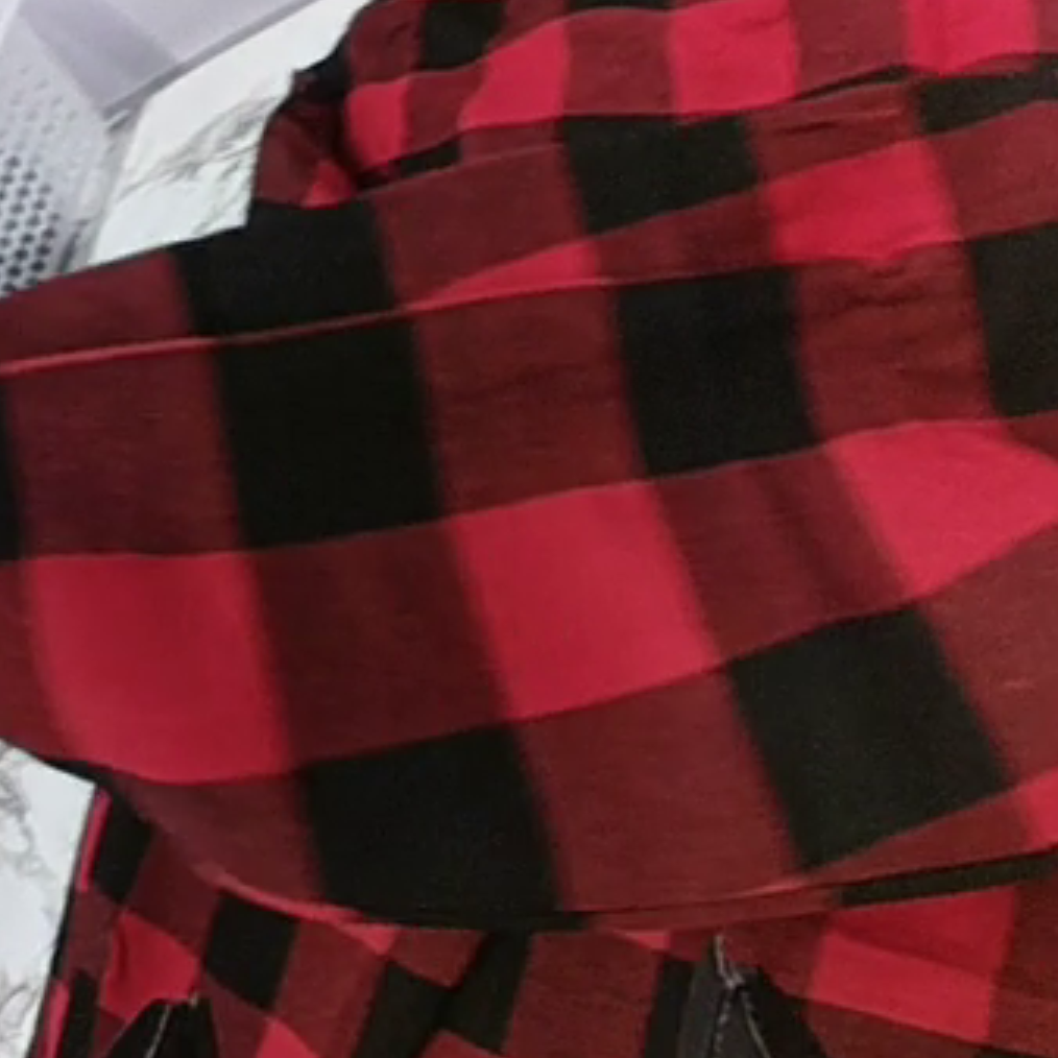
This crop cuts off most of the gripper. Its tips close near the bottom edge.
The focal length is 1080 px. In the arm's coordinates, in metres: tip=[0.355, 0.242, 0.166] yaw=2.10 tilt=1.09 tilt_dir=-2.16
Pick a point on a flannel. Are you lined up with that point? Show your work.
Flannel: pixel (755, 449)
Spot straight below the gripper: (875, 992)
Gap right in the image ≈ 0.005 m (measured in the arm's xy plane; from this camera angle, the point appears left of the landing spot)
Gap up in the image ≈ 0.108 m
Image right, in the arm's axes = (cos(yaw), sin(yaw)) = (cos(2.10), sin(2.10)) = (-0.505, 0.863)
Image up, in the arm's axes = (-sin(yaw), cos(yaw)) = (-0.863, -0.505)
Move = gap right * image right + gap up * image up = 0.005 * (-0.505, 0.863) + 0.108 * (-0.863, -0.505) = (-0.096, -0.050) m
New position = tip + move = (0.355, 0.242) + (-0.096, -0.050) = (0.259, 0.192) m
Distance to move = sqrt((-0.096)^2 + (-0.050)^2) = 0.108 m
Lined up (within 0.02 m)? 0.108 >= 0.02, so no
